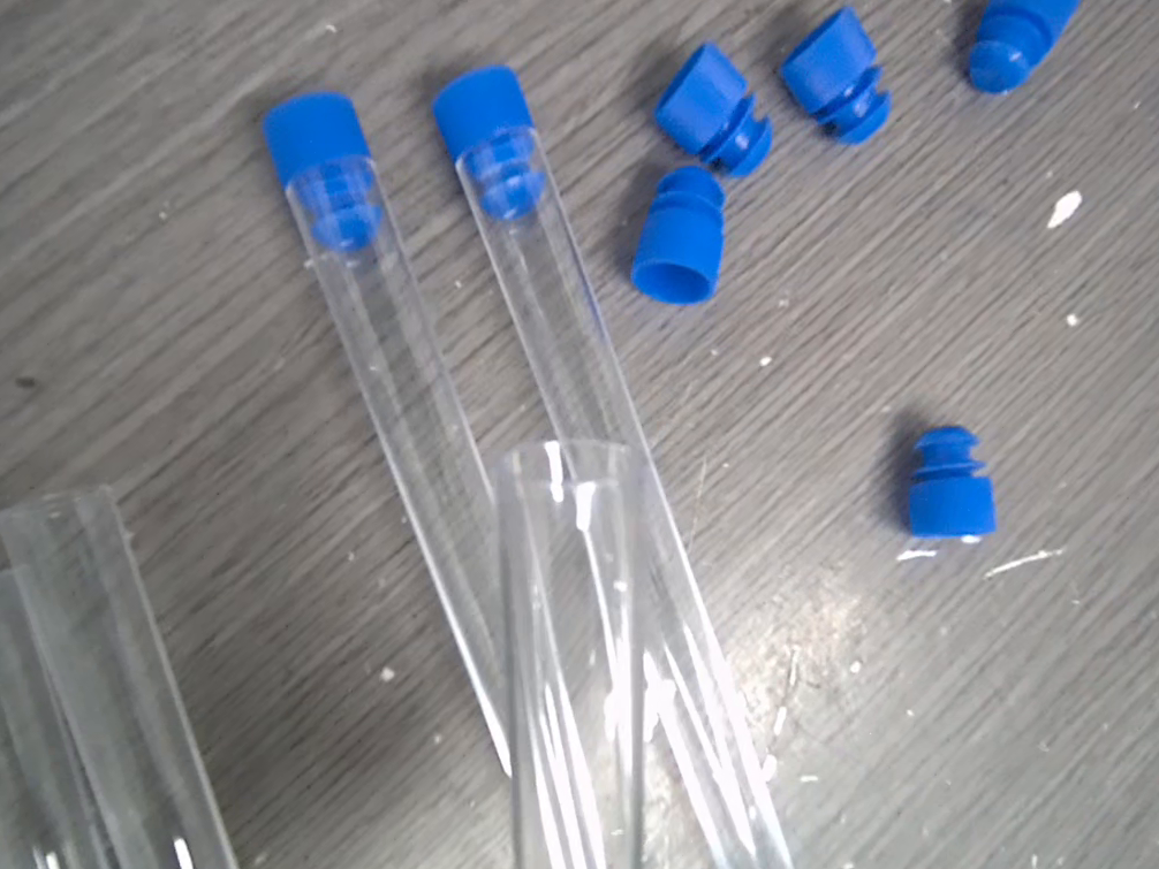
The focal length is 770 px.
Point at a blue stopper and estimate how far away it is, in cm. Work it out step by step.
Position in the image: (319, 140)
Edge pixels: (284, 187), (370, 158)
Span in pixels = √((370 - 284)² + (187 - 158)²) = 91 px
Actual span ≈ 1.5 cm
Distance = focal length × actual span / span in pixels = 770 × 1.5 / 91 = 12.7 cm
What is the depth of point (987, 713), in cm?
16.8
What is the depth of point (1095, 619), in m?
0.175
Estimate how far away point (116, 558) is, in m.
0.126
